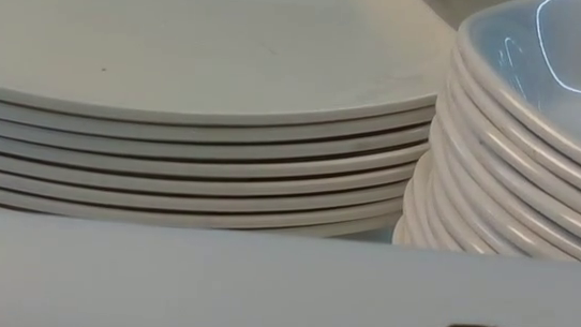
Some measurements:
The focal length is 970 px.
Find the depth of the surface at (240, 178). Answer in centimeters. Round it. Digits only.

33

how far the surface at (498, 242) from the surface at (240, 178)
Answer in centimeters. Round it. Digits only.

9

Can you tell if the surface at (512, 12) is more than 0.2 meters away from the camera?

Yes.

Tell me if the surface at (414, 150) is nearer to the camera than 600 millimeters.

Yes.

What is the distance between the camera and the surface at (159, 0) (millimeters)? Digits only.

411

